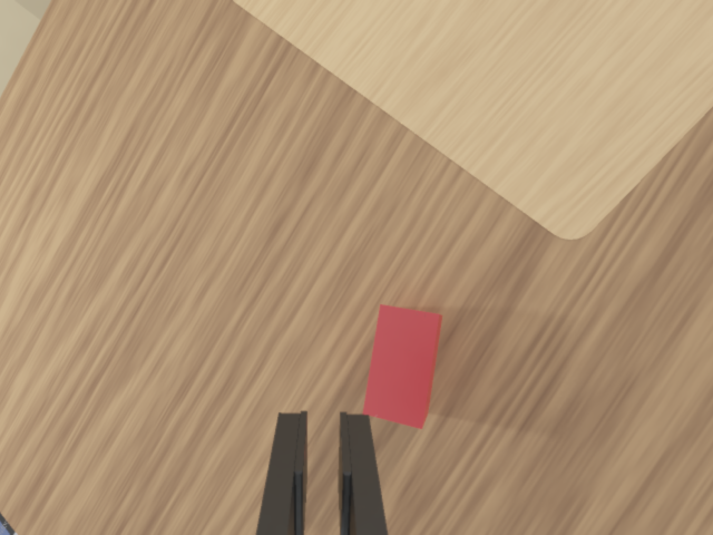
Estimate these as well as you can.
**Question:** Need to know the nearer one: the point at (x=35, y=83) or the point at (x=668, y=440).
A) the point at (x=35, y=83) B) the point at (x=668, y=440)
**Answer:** B) the point at (x=668, y=440)

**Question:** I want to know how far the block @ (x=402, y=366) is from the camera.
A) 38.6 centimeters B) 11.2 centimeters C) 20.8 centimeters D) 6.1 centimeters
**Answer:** C) 20.8 centimeters

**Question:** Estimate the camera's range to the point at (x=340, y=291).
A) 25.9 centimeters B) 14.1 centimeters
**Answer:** A) 25.9 centimeters

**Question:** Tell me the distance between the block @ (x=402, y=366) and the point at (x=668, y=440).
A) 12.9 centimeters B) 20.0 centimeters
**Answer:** A) 12.9 centimeters

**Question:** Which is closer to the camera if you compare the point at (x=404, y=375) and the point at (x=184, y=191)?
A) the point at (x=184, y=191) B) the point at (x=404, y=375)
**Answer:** B) the point at (x=404, y=375)

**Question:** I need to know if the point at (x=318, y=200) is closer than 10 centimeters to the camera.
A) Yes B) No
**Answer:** B) No

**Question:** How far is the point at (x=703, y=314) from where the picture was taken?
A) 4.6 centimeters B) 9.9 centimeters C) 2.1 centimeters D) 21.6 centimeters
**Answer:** D) 21.6 centimeters

